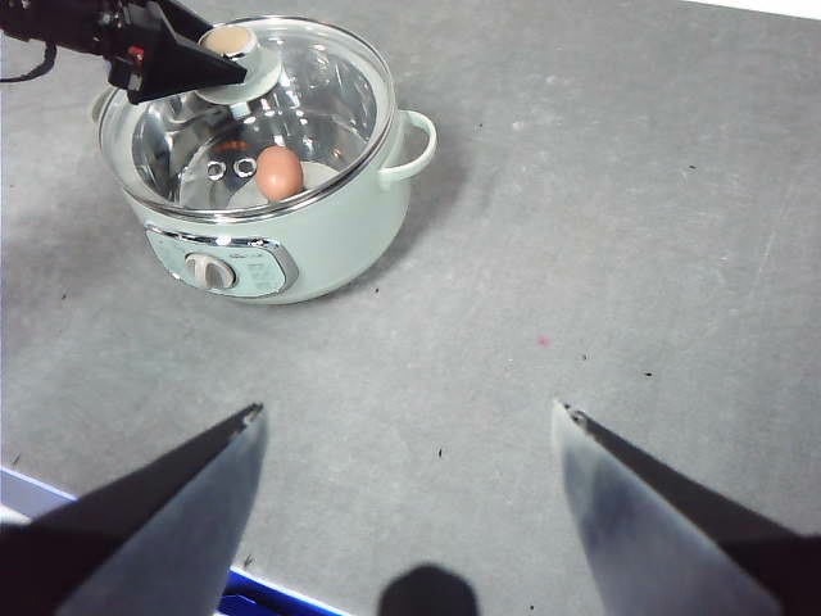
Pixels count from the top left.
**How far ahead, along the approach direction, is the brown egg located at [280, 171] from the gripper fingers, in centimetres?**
39.9 cm.

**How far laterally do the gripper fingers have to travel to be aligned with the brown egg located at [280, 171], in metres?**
0.122 m left.

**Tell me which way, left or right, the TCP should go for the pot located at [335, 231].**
Left.

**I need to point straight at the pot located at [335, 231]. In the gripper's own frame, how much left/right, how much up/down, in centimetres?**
6.6 cm left; 3.7 cm down.

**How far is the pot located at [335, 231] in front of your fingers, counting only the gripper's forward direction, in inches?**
13.0 in.

